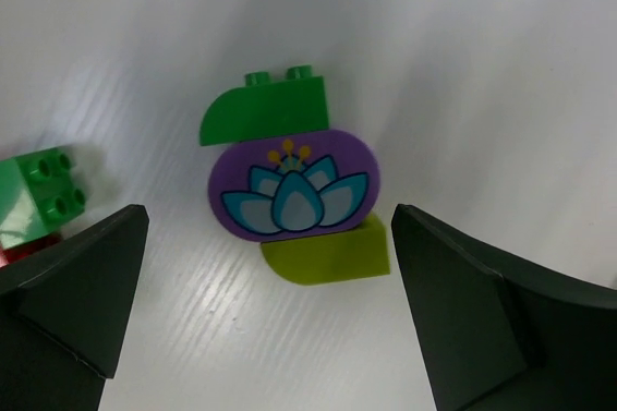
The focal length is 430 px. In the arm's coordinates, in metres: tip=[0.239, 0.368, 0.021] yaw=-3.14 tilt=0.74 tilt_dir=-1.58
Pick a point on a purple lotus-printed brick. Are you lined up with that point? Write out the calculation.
Purple lotus-printed brick: pixel (298, 185)
Spot straight below the gripper: (268, 212)
Error right in the image ≈ 0.011 m
Error up in the image ≈ 0.010 m
Image right, in the arm's axes = (cos(yaw), sin(yaw)) = (cos(-3.14), sin(-3.14)) = (-1.000, -0.002)
Image up, in the arm's axes = (-sin(yaw), cos(yaw)) = (0.002, -1.000)
Move = error right * image right + error up * image up = 0.011 * (-1.000, -0.002) + 0.010 * (0.002, -1.000) = (-0.011, -0.010) m
Target = tip + move = (0.239, 0.368) + (-0.011, -0.010) = (0.228, 0.358) m
Length of the move = sqrt((-0.011)^2 + (-0.010)^2) = 0.015 m
Lined up (within 0.02 m)? 0.015 < 0.02, so yes
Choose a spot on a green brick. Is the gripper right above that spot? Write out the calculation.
Green brick: pixel (29, 194)
Spot straight below the gripper: (268, 212)
Error right in the image ≈ -0.088 m
Error up in the image ≈ 0.006 m
Image right, in the arm's axes = (cos(yaw), sin(yaw)) = (cos(-3.14), sin(-3.14)) = (-1.000, -0.002)
Image up, in the arm's axes = (-sin(yaw), cos(yaw)) = (0.002, -1.000)
Move = error right * image right + error up * image up = -0.088 * (-1.000, -0.002) + 0.006 * (0.002, -1.000) = (0.088, -0.006) m
Target = tip + move = (0.239, 0.368) + (0.088, -0.006) = (0.327, 0.362) m
Length of the move = sqrt(0.088^2 + (-0.006)^2) = 0.088 m
Lined up (within 0.02 m)? 0.088 >= 0.02, so no
